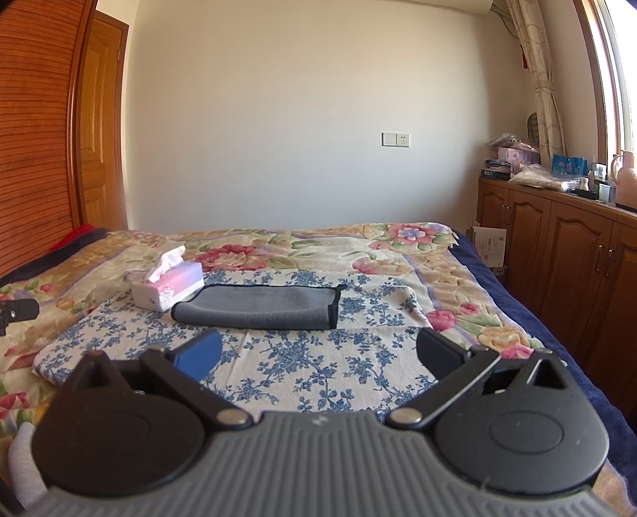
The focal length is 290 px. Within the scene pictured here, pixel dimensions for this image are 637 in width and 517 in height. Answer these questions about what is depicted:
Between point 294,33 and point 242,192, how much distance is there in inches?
40.39

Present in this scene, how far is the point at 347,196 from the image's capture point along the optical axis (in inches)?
64.61

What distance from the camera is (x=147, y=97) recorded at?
1.464 meters

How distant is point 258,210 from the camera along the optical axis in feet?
5.568

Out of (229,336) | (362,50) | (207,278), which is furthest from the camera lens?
(362,50)

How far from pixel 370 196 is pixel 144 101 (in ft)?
5.233

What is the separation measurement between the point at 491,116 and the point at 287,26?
133.4 centimetres

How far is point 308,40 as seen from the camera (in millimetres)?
1356

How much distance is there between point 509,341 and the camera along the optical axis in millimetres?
405

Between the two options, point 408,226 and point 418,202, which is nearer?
point 408,226

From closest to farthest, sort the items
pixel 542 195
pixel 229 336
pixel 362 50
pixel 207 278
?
1. pixel 229 336
2. pixel 207 278
3. pixel 542 195
4. pixel 362 50

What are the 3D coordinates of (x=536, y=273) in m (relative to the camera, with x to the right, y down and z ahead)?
(0.929, 0.055, 1.021)

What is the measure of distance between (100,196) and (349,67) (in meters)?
1.667

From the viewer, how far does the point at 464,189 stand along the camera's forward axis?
5.161 feet

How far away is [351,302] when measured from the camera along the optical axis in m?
0.515

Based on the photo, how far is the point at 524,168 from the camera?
1143mm

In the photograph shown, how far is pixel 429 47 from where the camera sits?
1.322m

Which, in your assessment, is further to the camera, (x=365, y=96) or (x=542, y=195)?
(x=365, y=96)

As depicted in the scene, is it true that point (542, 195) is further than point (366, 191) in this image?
No

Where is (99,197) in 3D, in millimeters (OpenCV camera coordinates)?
(-1347, -387, 1394)

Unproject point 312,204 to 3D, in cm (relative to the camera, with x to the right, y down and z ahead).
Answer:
(-4.7, -32.0, 166.8)

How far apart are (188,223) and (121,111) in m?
0.953

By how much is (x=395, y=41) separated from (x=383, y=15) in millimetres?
204
